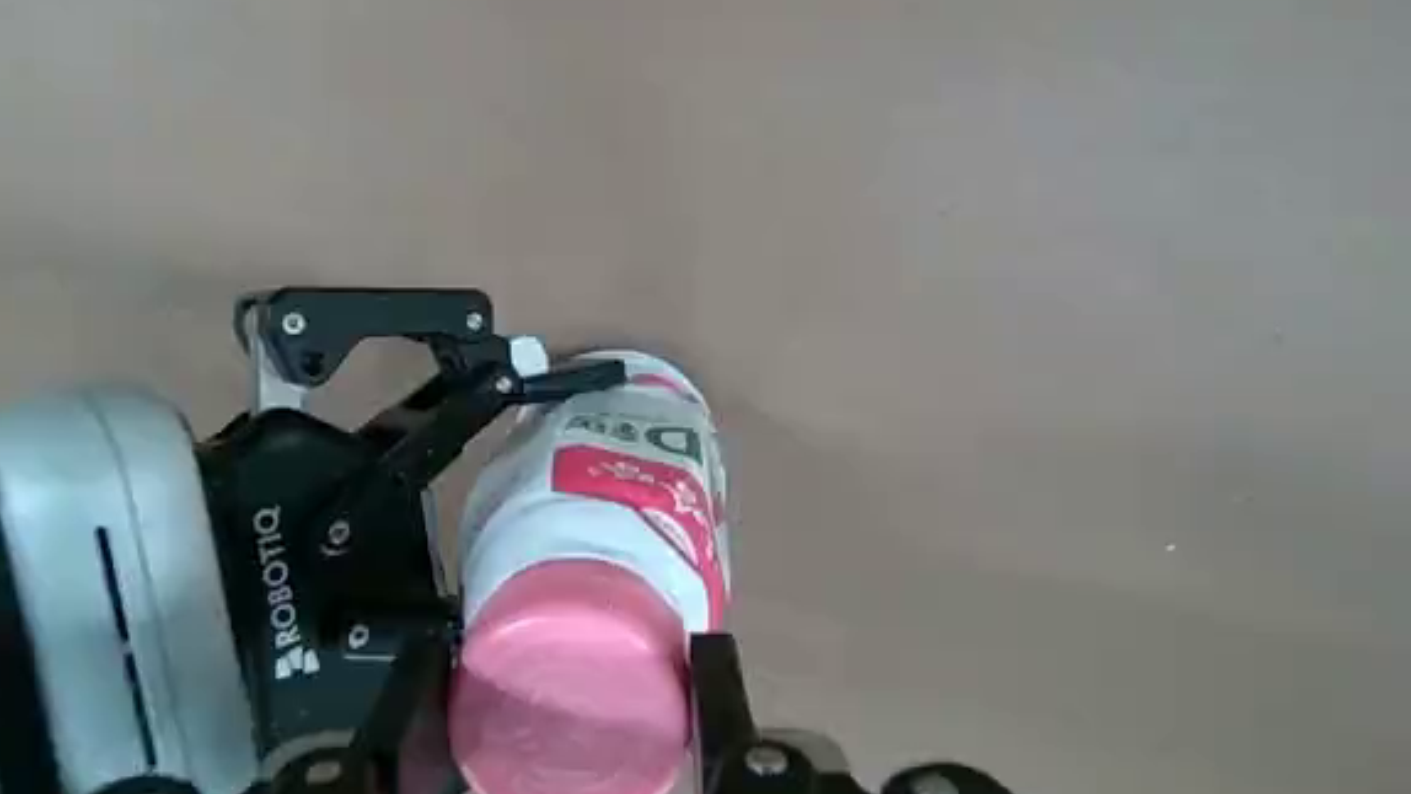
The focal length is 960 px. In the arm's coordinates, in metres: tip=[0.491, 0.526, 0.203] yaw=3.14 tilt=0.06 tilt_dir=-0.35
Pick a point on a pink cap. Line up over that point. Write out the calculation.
Pink cap: at (571, 684)
Spot straight below the gripper: (575, 672)
Error right in the picture ≈ 0.000 m
Error up in the picture ≈ 0.002 m
Picture right, in the arm's axes = (cos(yaw), sin(yaw)) = (cos(3.14), sin(3.14)) = (-1.000, 0.002)
Picture up, in the arm's axes = (-sin(yaw), cos(yaw)) = (-0.002, -1.000)
Move = error right × picture right + error up × picture up = 0.000 × (-1.000, 0.002) + 0.002 × (-0.002, -1.000) = (0.000, -0.002) m
Target = tip + move = (0.491, 0.526) + (0.000, -0.002) = (0.491, 0.524) m
Distance to move = √(0.000² + (-0.002)²) = 0.002 m
Lined up to begin with (within 0.02 m)? 0.002 < 0.02, so yes
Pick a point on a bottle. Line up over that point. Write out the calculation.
Bottle: at (593, 532)
Spot straight below the gripper: (575, 672)
Error right in the picture ≈ 0.001 m
Error up in the picture ≈ 0.017 m
Picture right, in the arm's axes = (cos(yaw), sin(yaw)) = (cos(3.14), sin(3.14)) = (-1.000, 0.002)
Picture up, in the arm's axes = (-sin(yaw), cos(yaw)) = (-0.002, -1.000)
Move = error right × picture right + error up × picture up = 0.001 × (-1.000, 0.002) + 0.017 × (-0.002, -1.000) = (-0.001, -0.017) m
Target = tip + move = (0.491, 0.526) + (-0.001, -0.017) = (0.490, 0.509) m
Distance to move = √((-0.001)² + (-0.017)²) = 0.017 m
Lined up to begin with (within 0.02 m)? 0.017 < 0.02, so yes
